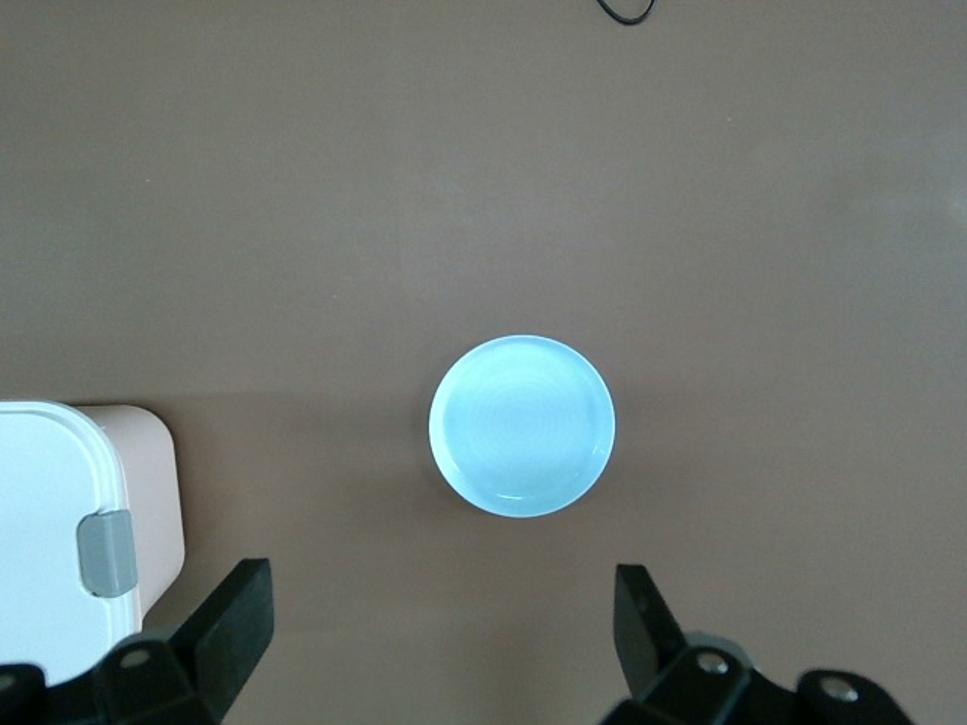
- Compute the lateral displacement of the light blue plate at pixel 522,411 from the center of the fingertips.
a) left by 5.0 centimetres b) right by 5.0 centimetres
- b
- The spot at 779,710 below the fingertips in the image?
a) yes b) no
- a
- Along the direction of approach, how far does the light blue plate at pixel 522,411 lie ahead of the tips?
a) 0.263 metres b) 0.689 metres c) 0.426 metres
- c
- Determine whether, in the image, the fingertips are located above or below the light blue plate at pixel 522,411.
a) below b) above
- a
